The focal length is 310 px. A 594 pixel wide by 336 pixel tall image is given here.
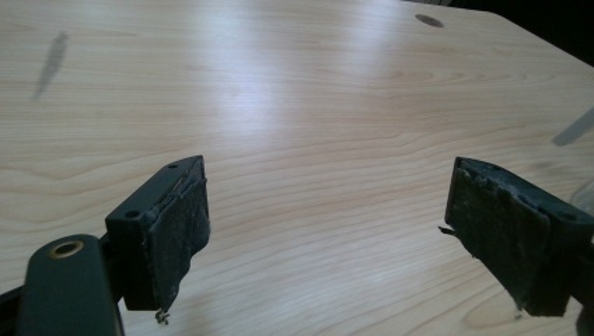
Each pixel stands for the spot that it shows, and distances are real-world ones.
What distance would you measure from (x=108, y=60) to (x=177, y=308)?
19.3 cm

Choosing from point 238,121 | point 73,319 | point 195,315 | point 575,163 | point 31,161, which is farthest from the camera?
point 575,163

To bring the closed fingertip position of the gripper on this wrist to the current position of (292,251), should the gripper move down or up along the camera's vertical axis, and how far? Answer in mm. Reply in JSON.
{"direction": "down", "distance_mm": 33}

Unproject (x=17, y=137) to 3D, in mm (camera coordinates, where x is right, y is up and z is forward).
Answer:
(-147, 16, 158)

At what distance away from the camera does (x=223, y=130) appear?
0.20m

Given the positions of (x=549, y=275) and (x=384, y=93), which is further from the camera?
(x=384, y=93)

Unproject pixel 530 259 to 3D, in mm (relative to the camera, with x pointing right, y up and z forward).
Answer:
(52, -20, 67)

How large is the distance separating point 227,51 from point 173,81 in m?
0.07

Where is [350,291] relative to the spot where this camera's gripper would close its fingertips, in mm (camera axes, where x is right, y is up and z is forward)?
(15, -50, 27)

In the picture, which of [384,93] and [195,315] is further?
[384,93]

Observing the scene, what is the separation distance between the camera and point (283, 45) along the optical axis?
12.00 inches

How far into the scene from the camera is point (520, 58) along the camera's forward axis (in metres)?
0.46

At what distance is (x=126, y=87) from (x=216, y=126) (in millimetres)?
70

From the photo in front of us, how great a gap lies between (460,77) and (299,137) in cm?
24.6

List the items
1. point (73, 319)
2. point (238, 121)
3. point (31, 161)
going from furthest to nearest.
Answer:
1. point (238, 121)
2. point (31, 161)
3. point (73, 319)

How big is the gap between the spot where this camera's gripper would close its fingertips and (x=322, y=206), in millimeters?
61

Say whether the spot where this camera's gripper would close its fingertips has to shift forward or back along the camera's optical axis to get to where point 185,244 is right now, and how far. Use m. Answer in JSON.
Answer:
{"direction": "back", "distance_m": 0.032}

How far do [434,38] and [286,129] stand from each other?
0.34 metres

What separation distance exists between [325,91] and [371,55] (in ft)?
0.37

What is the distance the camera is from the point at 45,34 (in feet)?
0.75

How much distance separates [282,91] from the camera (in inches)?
9.63

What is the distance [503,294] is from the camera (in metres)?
0.16

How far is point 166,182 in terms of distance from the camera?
0.08m

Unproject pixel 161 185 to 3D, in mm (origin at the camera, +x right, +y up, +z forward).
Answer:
(-34, -4, 75)

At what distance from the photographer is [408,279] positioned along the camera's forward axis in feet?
0.50

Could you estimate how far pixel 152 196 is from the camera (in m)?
0.07

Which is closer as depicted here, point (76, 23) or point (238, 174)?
point (238, 174)
